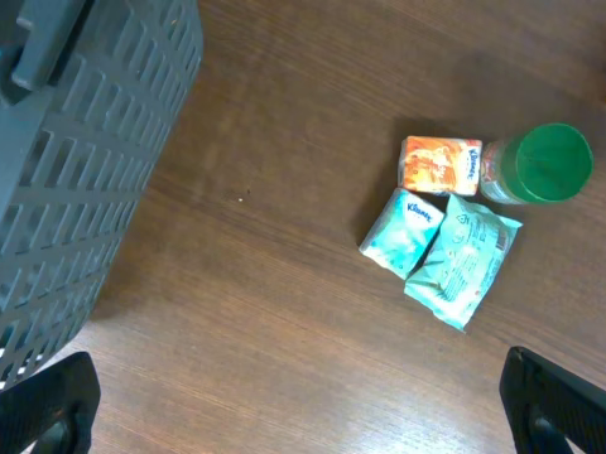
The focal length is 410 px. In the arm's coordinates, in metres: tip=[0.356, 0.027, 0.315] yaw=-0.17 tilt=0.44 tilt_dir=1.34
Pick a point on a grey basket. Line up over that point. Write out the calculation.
Grey basket: pixel (14, 275)
Where the gripper would land: (292, 256)
Gap right in the picture ≈ -0.148 m
Gap up in the picture ≈ 0.005 m, after correcting for the viewing angle (in raw pixels, the point is below the landing spot)
Picture right, in the arm's axes = (cos(yaw), sin(yaw)) = (cos(-0.17), sin(-0.17)) = (0.986, -0.169)
Picture up, in the arm's axes = (-sin(yaw), cos(yaw)) = (0.169, 0.986)
Move = gap right · picture right + gap up · picture up = -0.148 · (0.986, -0.169) + 0.005 · (0.169, 0.986) = (-0.145, 0.030) m
New position = tip + move = (0.356, 0.027) + (-0.145, 0.030) = (0.211, 0.057) m
Length of the move = √((-0.145)² + 0.030²) = 0.148 m
Lined up before moving (within 0.02 m)? 0.148 ≥ 0.02, so no
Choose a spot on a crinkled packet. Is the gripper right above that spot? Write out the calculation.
Crinkled packet: pixel (448, 284)
Where the gripper would land: (292, 256)
Gap right in the picture ≈ 0.147 m
Gap up in the picture ≈ -0.021 m
Picture right, in the arm's axes = (cos(yaw), sin(yaw)) = (cos(-0.17), sin(-0.17)) = (0.986, -0.169)
Picture up, in the arm's axes = (-sin(yaw), cos(yaw)) = (0.169, 0.986)
Move = gap right · picture right + gap up · picture up = 0.147 · (0.986, -0.169) + (-0.021) · (0.169, 0.986) = (0.141, -0.046) m
New position = tip + move = (0.356, 0.027) + (0.141, -0.046) = (0.497, -0.019) m
Length of the move = √(0.141² + (-0.046)²) = 0.148 m
Lined up (within 0.02 m)? 0.148 ≥ 0.02, so no
